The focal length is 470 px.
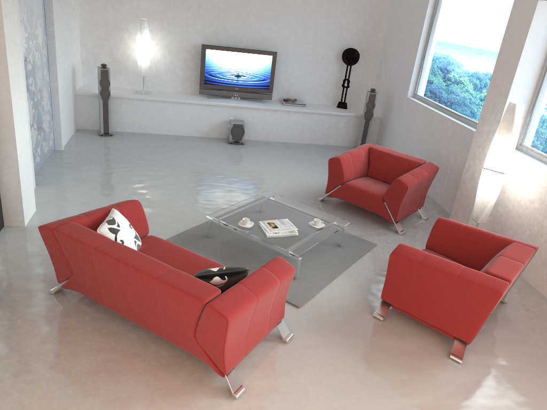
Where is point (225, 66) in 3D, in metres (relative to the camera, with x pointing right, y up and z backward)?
(-0.87, 2.50, -8.54)

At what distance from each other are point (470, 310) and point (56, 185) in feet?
16.3

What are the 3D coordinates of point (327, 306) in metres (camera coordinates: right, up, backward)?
(0.49, -0.92, -4.29)

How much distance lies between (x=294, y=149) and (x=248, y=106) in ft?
3.67

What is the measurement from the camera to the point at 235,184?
264 inches

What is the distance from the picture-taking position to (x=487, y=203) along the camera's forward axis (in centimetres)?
526

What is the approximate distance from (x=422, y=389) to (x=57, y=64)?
6208mm

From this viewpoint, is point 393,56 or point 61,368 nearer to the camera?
point 61,368

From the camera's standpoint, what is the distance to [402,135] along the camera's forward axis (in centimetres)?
815

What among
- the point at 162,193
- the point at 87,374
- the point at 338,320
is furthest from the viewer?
the point at 162,193

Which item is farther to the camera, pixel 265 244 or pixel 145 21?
pixel 145 21

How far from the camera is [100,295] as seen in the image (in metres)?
3.60

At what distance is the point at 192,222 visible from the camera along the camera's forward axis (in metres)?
5.48

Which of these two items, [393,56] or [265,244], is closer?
[265,244]

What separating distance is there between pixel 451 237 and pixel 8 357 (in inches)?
152

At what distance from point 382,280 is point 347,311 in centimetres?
74

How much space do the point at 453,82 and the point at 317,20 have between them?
303 cm

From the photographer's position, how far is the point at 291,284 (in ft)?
14.8

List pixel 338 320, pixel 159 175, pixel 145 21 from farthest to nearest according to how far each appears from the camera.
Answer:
pixel 145 21 > pixel 159 175 > pixel 338 320

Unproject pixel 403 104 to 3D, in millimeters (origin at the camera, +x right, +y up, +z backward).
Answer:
(2240, 1725, -8157)

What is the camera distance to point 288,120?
8.80 m

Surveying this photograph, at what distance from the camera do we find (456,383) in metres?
3.58

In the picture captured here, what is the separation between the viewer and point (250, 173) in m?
7.21
